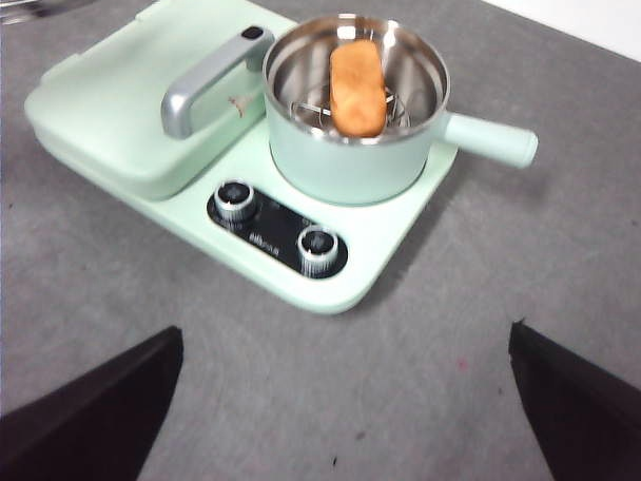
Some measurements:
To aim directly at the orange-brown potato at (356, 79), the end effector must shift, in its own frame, up.
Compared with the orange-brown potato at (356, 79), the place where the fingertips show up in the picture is lower.
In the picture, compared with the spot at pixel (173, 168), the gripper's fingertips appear lower.
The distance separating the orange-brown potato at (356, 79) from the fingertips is 316 mm.
